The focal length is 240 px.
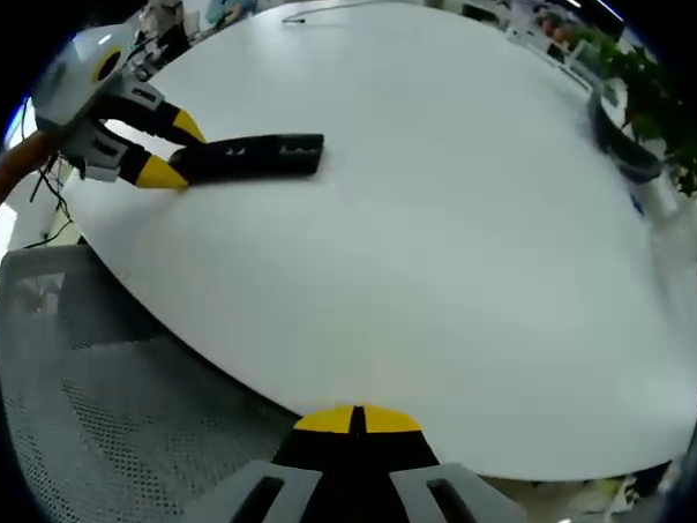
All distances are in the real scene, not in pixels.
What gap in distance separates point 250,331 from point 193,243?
0.085 metres

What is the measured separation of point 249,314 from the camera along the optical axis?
0.137m

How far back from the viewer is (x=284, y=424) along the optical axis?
0.377 ft

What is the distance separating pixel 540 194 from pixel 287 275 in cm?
21.4

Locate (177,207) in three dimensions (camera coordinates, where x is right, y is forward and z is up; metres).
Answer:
(-0.149, 0.172, 0.052)

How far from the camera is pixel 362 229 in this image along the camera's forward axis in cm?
15.2

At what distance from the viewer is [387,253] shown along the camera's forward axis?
0.145m

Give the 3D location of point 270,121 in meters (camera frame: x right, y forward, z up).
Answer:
(-0.074, 0.198, 0.135)

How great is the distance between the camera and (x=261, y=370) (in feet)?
0.410

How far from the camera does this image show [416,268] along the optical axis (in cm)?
14.1

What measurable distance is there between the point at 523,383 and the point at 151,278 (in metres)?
0.281

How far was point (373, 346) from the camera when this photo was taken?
0.417 ft

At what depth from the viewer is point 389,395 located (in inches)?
4.61

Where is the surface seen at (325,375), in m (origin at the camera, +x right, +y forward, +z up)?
(-0.013, 0.123, -0.062)

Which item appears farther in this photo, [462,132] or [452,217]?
[462,132]

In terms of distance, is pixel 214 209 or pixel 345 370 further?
pixel 214 209

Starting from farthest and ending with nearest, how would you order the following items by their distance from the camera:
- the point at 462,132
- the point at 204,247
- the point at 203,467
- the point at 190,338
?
1. the point at 462,132
2. the point at 204,247
3. the point at 190,338
4. the point at 203,467

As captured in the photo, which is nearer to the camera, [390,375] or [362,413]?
[362,413]

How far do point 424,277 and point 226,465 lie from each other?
0.498 ft

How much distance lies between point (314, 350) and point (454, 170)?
161mm

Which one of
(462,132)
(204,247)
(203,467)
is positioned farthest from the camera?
(462,132)

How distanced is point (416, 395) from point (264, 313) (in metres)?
0.099

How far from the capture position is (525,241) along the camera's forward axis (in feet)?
0.472
